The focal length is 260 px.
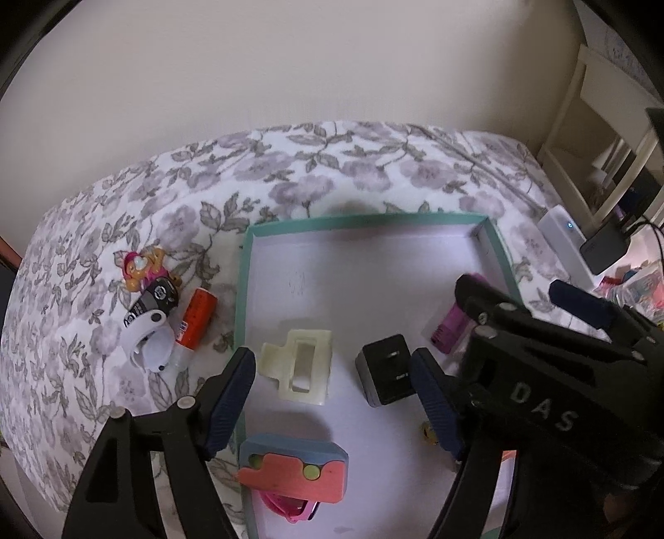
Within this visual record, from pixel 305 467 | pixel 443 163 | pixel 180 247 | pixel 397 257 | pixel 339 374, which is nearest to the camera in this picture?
pixel 305 467

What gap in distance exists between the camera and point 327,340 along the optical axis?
0.167 meters

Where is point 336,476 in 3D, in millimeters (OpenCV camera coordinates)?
(3, 112, 119)

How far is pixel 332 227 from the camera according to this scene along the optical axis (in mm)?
225

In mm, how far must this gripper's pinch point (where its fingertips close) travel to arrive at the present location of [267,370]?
59

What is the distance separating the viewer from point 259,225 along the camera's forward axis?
0.215 meters

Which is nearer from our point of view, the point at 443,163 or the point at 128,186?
the point at 443,163

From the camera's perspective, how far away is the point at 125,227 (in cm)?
27.7

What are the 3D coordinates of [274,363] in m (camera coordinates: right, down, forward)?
(-0.039, 0.054, 0.167)

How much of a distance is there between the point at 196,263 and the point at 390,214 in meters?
0.198

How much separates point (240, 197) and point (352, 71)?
254 mm

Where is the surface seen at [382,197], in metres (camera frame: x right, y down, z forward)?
(0.055, -0.095, 0.263)

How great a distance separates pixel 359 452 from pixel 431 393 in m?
0.112

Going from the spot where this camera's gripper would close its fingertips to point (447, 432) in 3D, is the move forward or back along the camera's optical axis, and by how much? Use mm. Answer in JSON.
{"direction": "back", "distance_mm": 63}

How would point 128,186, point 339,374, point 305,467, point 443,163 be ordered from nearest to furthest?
point 305,467, point 339,374, point 443,163, point 128,186

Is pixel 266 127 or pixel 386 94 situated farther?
pixel 266 127

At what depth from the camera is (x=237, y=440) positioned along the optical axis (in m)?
0.167

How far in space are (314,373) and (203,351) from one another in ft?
0.362

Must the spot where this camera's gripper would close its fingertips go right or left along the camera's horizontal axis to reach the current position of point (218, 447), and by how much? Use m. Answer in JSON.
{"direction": "left", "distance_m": 0.037}

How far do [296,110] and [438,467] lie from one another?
1.570 feet

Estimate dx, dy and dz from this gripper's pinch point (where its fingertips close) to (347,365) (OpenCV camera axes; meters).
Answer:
(0.013, 0.027, 0.059)

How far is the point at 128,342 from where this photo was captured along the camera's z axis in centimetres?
15.9

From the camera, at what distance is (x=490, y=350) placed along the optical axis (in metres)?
0.059

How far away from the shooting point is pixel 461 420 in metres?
0.065

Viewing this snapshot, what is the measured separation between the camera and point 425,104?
1.047 feet

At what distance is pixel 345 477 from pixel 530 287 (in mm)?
248

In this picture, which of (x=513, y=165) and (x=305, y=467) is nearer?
(x=305, y=467)
